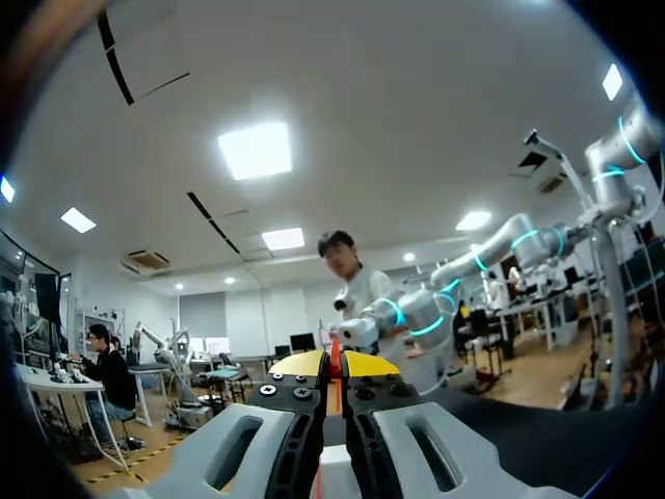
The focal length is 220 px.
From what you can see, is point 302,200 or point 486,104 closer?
point 486,104

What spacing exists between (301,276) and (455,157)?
387.1cm

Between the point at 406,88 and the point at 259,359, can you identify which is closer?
the point at 406,88

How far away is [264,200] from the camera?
240.5 centimetres

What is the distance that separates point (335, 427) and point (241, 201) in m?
2.39

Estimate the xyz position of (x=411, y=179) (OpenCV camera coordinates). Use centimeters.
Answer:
(92.0, -96.7, 250.9)

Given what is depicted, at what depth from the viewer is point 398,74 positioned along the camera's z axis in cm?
118.2

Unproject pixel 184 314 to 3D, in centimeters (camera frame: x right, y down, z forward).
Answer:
(-417.1, 155.8, 479.0)

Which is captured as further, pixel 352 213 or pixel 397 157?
pixel 352 213

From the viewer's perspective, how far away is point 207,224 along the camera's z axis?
2533mm

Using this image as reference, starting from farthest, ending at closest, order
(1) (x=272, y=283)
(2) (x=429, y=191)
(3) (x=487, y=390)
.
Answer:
(1) (x=272, y=283)
(2) (x=429, y=191)
(3) (x=487, y=390)

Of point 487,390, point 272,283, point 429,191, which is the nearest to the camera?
point 487,390

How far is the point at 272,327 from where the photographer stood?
4.75 metres

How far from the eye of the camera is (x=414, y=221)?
3616 millimetres

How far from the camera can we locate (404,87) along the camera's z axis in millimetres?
1308

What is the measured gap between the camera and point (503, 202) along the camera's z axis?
333.6cm

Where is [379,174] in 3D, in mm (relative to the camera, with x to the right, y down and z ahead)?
(476, -943, 2346)

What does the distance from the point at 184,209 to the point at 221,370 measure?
1968 millimetres

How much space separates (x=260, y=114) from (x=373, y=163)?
1268 mm

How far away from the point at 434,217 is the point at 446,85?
2.58m

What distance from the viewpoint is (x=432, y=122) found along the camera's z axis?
1660 mm

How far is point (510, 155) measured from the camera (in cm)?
208.1

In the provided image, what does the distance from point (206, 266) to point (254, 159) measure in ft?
9.46
